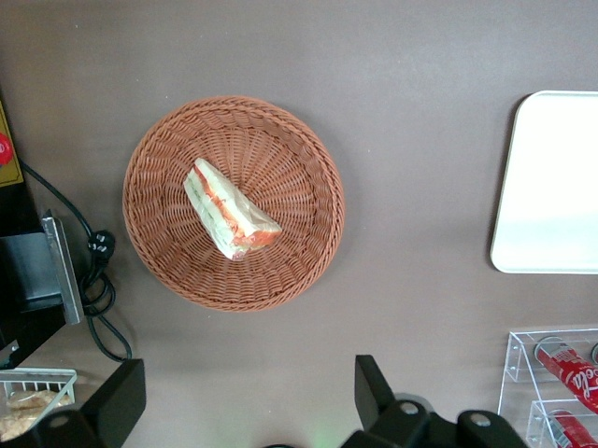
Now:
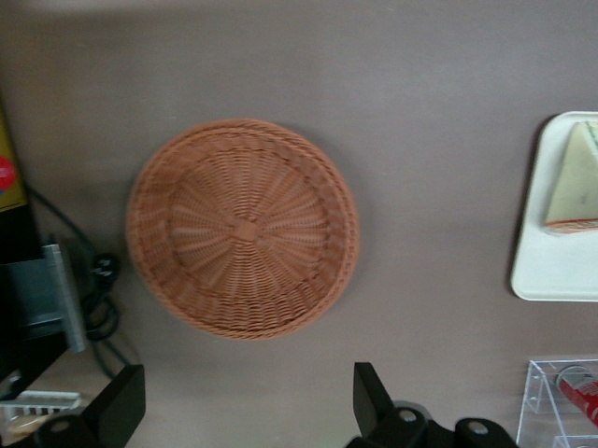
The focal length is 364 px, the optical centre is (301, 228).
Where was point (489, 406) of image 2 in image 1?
[471, 377]
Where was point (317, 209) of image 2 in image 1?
[305, 185]
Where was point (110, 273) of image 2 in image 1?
[106, 248]
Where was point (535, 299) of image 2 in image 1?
[515, 271]
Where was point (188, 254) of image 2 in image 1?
[181, 230]
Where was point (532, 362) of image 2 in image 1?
[511, 334]
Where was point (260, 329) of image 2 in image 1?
[251, 301]
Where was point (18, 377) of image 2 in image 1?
[16, 347]
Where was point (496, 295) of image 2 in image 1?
[477, 268]
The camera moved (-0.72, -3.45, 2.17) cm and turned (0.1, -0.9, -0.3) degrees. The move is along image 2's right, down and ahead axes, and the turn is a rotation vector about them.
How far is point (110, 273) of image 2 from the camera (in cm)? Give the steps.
Same point in image 1: (106, 248)
Lens distortion: small
Without the rotation = (106, 248) rotated by (-0.1, 0.9, 0.3) degrees = (113, 247)
Disparity in y = 247 - 273 = -26 px
Pixels from centre = 247 - 228 = 19 px
Depth = (focal length · move down - pixels from centre · move ahead) / disparity = (364 · (-3.45) - 19 · 2.17) / (-26) = (-1255.8 - 41.23) / (-26) = -1297.03 / (-26) = 49.9 cm
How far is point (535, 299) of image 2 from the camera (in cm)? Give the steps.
Same point in image 1: (515, 271)
Lens distortion: small
Without the rotation = (515, 271) rotated by (-0.1, 0.9, 0.3) degrees = (523, 273)
Disparity in y = 273 - 299 = -26 px
Pixels from centre = 273 - 228 = 45 px
Depth = (focal length · move down - pixels from centre · move ahead) / disparity = (364 · (-3.45) - 45 · 2.17) / (-26) = (-1255.8 - 97.65) / (-26) = -1353.45 / (-26) = 52.1 cm
